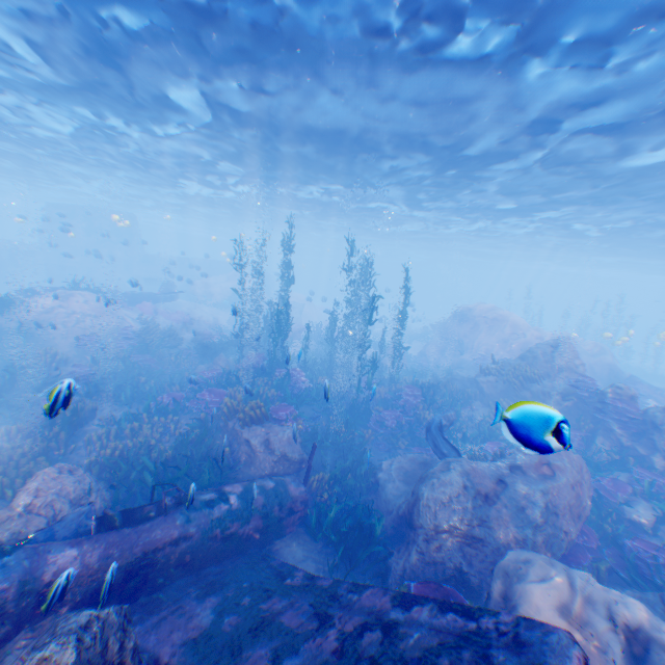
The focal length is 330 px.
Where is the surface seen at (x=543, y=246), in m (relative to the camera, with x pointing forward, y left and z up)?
(38.44, -24.44, 9.91)

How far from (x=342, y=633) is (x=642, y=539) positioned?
862cm

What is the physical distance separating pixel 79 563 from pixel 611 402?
16.1 meters

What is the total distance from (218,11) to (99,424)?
12744mm

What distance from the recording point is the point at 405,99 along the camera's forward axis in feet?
38.7

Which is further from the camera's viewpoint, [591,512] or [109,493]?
[591,512]

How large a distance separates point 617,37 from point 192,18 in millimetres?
10900

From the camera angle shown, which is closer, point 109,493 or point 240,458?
point 109,493

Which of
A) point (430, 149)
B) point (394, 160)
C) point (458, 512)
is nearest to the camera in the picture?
point (458, 512)

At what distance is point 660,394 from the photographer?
19.5 meters

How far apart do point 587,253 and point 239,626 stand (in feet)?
158

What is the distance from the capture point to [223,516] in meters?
6.82

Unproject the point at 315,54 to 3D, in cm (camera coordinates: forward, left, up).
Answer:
(1001, 52, 837)

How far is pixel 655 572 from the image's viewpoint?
302 inches

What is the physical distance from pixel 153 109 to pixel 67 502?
638 inches

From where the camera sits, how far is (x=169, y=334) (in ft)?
73.0

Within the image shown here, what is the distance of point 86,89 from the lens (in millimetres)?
14031

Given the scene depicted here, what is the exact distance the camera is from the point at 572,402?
14.2 m

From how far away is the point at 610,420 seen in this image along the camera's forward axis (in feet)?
41.1

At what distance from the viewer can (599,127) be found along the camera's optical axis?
39.6ft

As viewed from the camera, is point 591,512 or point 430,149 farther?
point 430,149

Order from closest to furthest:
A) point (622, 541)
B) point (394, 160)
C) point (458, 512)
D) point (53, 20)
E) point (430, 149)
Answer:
point (458, 512), point (622, 541), point (53, 20), point (430, 149), point (394, 160)

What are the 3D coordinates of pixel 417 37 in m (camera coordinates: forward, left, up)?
(8.84, -2.25, 7.84)
